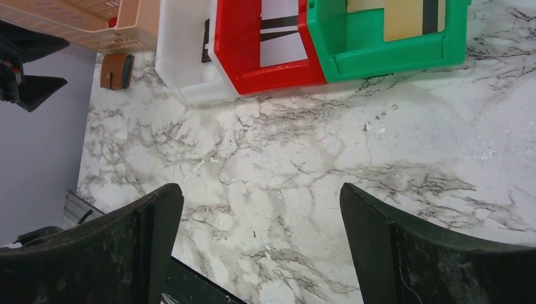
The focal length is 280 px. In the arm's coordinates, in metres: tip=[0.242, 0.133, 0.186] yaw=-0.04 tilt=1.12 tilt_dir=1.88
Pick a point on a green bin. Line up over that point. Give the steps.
Green bin: pixel (356, 55)
Going straight down, the gripper lands at: (360, 189)
Offset right in the image ≈ 0.018 m
Offset up in the image ≈ 0.122 m
Image right, in the arm's axes = (cos(yaw), sin(yaw)) = (cos(-0.04), sin(-0.04)) = (0.999, -0.040)
Image up, in the arm's axes = (-sin(yaw), cos(yaw)) = (0.040, 0.999)
Move = offset right × image right + offset up × image up = 0.018 × (0.999, -0.040) + 0.122 × (0.040, 0.999) = (0.023, 0.121) m
Goal = tip + move = (0.242, 0.133) + (0.023, 0.121) = (0.265, 0.254) m
Distance to move = √(0.023² + 0.121²) = 0.123 m
Lined up before moving (within 0.02 m)? 0.123 ≥ 0.02, so no
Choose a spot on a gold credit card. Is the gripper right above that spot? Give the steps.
Gold credit card: pixel (414, 16)
Going straight down, the gripper lands at: (360, 189)
Offset right in the image ≈ 0.065 m
Offset up in the image ≈ 0.166 m
Image right, in the arm's axes = (cos(yaw), sin(yaw)) = (cos(-0.04), sin(-0.04)) = (0.999, -0.040)
Image up, in the arm's axes = (-sin(yaw), cos(yaw)) = (0.040, 0.999)
Move = offset right × image right + offset up × image up = 0.065 × (0.999, -0.040) + 0.166 × (0.040, 0.999) = (0.072, 0.163) m
Goal = tip + move = (0.242, 0.133) + (0.072, 0.163) = (0.314, 0.296) m
Distance to move = √(0.072² + 0.163²) = 0.178 m
Lined up (within 0.02 m)? 0.178 ≥ 0.02, so no
